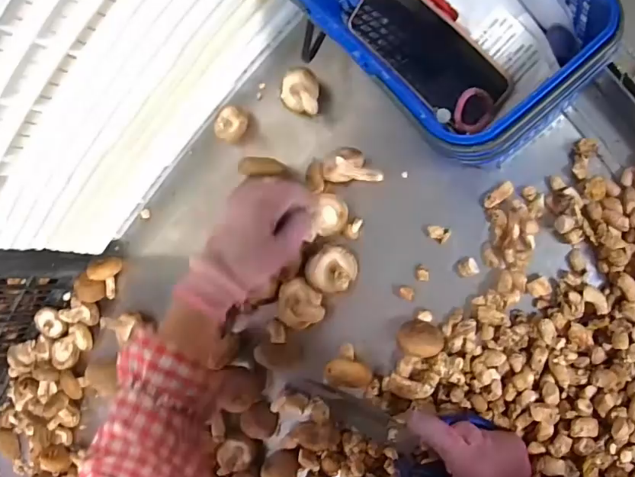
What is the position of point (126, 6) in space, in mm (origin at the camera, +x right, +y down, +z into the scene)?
(-154, -207, 346)

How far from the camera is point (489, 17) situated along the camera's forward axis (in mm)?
358

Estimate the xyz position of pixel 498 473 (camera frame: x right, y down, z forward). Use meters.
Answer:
(0.147, 0.171, 0.307)

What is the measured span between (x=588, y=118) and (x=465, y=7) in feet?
0.492

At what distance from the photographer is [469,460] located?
31.2 cm

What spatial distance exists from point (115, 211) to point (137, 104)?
160 mm

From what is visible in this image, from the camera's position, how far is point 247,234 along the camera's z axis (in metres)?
0.399

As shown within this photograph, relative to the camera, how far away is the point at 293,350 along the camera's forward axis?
46.3cm

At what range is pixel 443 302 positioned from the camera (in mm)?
425

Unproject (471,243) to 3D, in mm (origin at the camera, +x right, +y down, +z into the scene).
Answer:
(144, 2, 418)

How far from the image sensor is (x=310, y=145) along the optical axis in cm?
50.1

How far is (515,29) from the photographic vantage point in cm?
35.1

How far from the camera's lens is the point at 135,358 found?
0.346 meters

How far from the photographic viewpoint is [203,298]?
0.375 m
